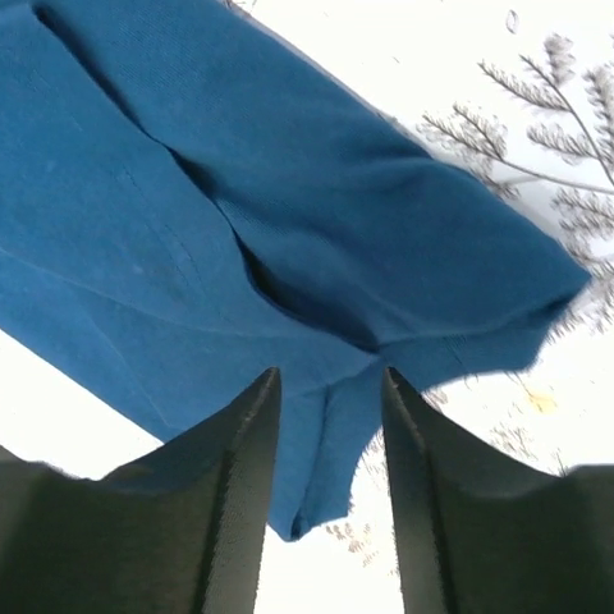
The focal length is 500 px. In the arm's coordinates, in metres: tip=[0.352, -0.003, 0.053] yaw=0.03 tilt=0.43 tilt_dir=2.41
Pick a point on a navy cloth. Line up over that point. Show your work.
Navy cloth: at (161, 201)
Where the gripper would land: (353, 332)
Offset right in the image ≈ -0.062 m
Offset up in the image ≈ 0.041 m
Image right, in the arm's axes = (cos(yaw), sin(yaw)) = (cos(0.03), sin(0.03)) = (1.000, 0.030)
Image up, in the arm's axes = (-sin(yaw), cos(yaw)) = (-0.030, 1.000)
Move = offset right × image right + offset up × image up = -0.062 × (1.000, 0.030) + 0.041 × (-0.030, 1.000) = (-0.063, 0.039) m
Target = tip + move = (0.352, -0.003) + (-0.063, 0.039) = (0.289, 0.036) m
Distance to move = √((-0.063)² + 0.039²) = 0.074 m
Lined up before moving (within 0.02 m)? 0.074 ≥ 0.02, so no
